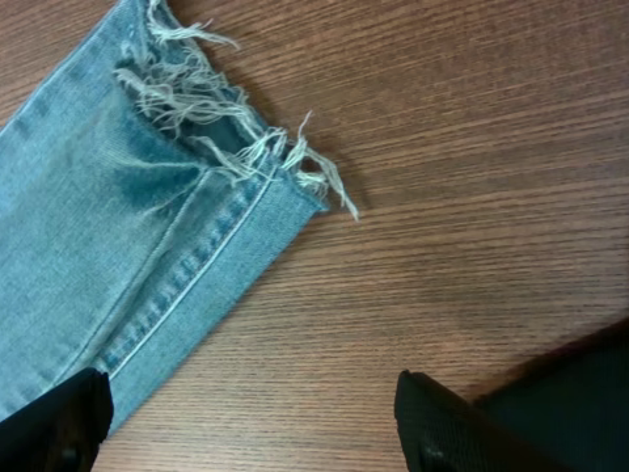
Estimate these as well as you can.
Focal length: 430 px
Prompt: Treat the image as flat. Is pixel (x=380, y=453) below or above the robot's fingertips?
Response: below

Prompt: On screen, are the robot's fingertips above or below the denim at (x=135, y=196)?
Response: below

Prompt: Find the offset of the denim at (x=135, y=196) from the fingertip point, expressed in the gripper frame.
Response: left: 5.5 cm, then up: 0.5 cm, then forward: 11.5 cm

